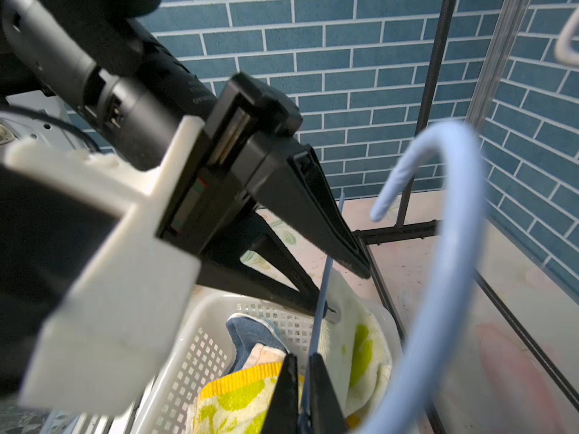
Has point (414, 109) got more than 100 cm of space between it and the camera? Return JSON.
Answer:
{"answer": false}
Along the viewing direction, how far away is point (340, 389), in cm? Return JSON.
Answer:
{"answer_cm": 12.6}
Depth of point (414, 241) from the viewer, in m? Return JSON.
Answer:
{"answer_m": 0.555}
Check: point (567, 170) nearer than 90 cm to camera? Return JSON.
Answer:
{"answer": true}
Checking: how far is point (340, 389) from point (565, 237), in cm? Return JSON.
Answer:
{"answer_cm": 60.9}
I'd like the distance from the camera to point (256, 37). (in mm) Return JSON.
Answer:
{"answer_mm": 521}
